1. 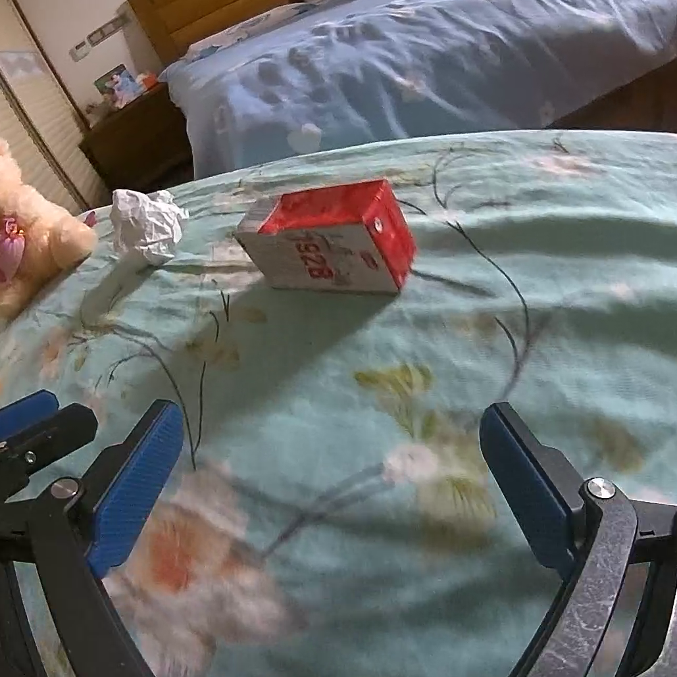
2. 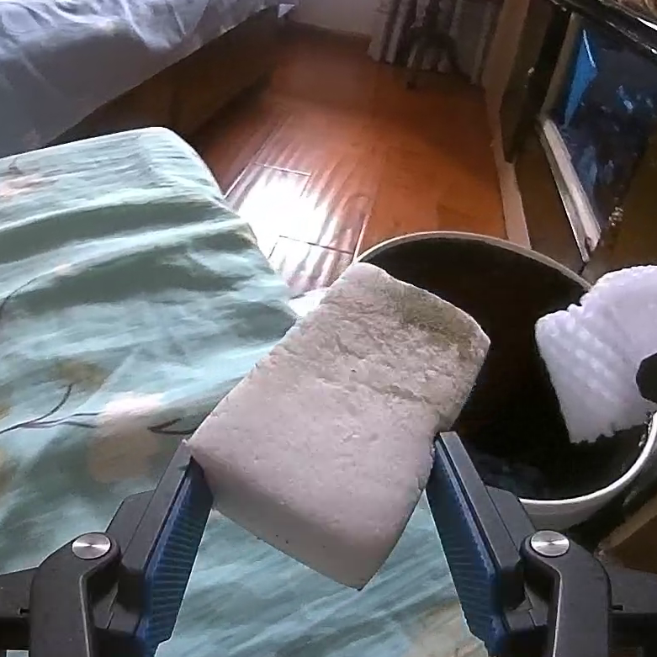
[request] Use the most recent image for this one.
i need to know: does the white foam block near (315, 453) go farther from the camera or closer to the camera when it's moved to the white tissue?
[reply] Farther.
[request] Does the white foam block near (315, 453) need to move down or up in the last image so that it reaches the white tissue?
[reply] Up.
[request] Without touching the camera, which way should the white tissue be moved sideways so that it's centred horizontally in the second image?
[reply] Left.
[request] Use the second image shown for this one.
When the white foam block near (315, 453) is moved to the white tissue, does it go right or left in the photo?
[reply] Right.
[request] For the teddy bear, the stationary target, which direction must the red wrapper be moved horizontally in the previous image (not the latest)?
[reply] Left.
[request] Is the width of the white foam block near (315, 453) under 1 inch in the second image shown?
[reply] Nope.
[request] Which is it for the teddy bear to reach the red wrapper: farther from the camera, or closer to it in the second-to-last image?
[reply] Closer.
